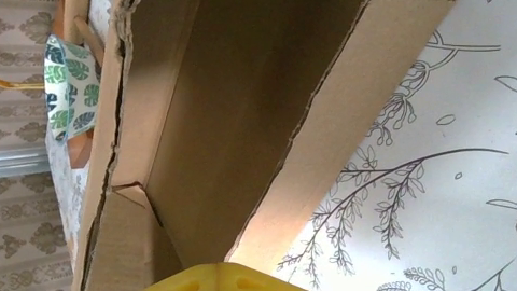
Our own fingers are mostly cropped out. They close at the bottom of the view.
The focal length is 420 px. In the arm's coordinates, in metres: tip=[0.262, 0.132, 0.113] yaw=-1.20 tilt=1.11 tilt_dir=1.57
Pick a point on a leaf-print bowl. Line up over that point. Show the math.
Leaf-print bowl: at (72, 86)
Going straight down, the gripper lands at: (477, 213)
Gap right in the image ≈ -0.359 m
Gap up in the image ≈ 0.044 m
Image right, in the arm's axes = (cos(yaw), sin(yaw)) = (cos(-1.20), sin(-1.20)) = (0.362, -0.932)
Image up, in the arm's axes = (-sin(yaw), cos(yaw)) = (0.932, 0.362)
Move = gap right * image right + gap up * image up = -0.359 * (0.362, -0.932) + 0.044 * (0.932, 0.362) = (-0.089, 0.351) m
Goal = tip + move = (0.262, 0.132) + (-0.089, 0.351) = (0.173, 0.483) m
Distance to move = sqrt((-0.089)^2 + 0.351^2) = 0.362 m
Lined up to begin with (within 0.02 m)? 0.362 >= 0.02, so no
